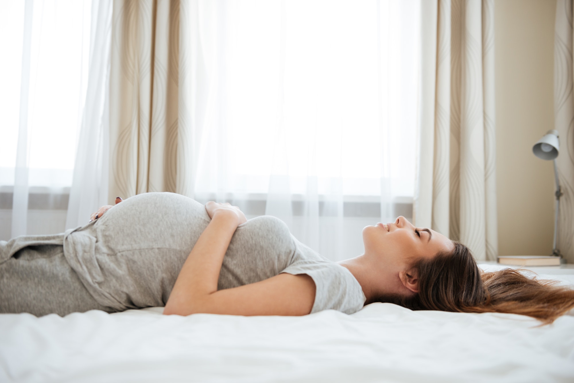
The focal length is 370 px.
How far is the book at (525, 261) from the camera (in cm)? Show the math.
Opposite edges: (497, 260), (560, 260)
Physical span ≈ 30.4 cm
Span in the image = 560 - 497 = 63 px
Distance from the camera = focal length × physical span / span in the image = 370 × 30.4 / 63 = 178.5 cm
